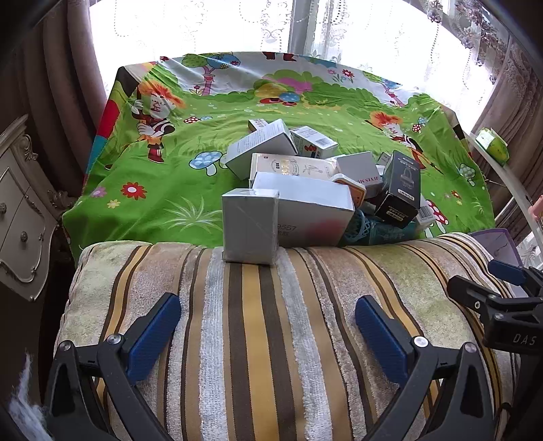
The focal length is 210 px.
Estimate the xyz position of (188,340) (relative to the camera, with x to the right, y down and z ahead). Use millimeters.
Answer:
(-38, 51, 87)

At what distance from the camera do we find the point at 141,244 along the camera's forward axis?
0.493ft

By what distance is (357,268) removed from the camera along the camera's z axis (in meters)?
0.130

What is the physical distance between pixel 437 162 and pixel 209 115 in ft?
1.874

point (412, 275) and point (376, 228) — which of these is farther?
point (376, 228)

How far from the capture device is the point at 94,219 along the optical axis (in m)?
0.179

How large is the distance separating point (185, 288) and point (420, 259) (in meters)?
0.174

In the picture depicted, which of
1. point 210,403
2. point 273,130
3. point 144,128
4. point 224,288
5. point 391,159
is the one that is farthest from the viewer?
point 144,128

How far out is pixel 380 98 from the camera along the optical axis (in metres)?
0.495

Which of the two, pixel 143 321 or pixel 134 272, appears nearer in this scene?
pixel 143 321

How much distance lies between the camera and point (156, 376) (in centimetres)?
6.9

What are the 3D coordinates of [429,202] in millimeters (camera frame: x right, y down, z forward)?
(284, -57, 285)

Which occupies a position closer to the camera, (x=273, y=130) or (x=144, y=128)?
(x=273, y=130)

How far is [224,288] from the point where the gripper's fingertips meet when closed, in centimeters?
3.1

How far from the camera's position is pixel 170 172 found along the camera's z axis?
25.8cm

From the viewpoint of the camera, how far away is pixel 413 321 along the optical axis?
91mm

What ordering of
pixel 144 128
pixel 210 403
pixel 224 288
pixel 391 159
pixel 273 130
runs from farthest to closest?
pixel 144 128 → pixel 273 130 → pixel 391 159 → pixel 224 288 → pixel 210 403

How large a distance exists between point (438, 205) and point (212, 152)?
403 millimetres

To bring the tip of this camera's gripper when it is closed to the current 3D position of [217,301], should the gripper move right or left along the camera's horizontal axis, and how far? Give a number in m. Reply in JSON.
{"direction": "left", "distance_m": 0.026}

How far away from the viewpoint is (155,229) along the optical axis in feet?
0.642

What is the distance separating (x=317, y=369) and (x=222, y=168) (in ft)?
0.871

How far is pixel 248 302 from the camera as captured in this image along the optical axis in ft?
0.345

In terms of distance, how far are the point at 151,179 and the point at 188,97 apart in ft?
0.994

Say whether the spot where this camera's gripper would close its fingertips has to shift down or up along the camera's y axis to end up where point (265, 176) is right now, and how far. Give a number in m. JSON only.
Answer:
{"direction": "up", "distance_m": 0.085}

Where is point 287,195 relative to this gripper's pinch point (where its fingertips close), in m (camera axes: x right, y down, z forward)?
(0.016, -0.066, 0.034)

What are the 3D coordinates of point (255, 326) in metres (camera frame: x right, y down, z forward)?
(-0.006, 0.044, 0.094)

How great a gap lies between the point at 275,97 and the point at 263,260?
0.506 meters
